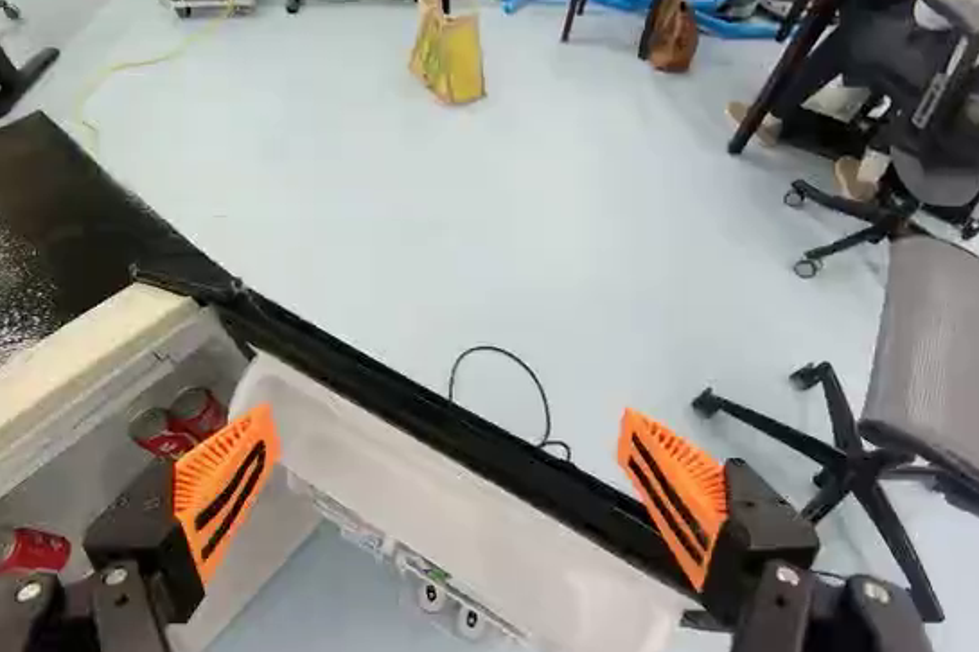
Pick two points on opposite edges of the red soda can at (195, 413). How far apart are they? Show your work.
True span ≈ 6.3 cm
Edge pixels: (179, 428), (214, 398)
Span in pixels = √((214 - 179)² + (428 - 398)²) = 46 px
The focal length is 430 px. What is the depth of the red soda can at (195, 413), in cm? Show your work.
Depth = focal length × true span / span in pixels = 430 × 6.3 / 46 = 58.9 cm
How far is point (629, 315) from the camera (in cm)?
137.9
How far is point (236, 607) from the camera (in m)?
0.864
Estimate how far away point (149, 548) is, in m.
0.108
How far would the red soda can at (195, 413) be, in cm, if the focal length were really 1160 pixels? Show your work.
Depth = focal length × true span / span in pixels = 1160 × 6.3 / 46 = 158.9 cm
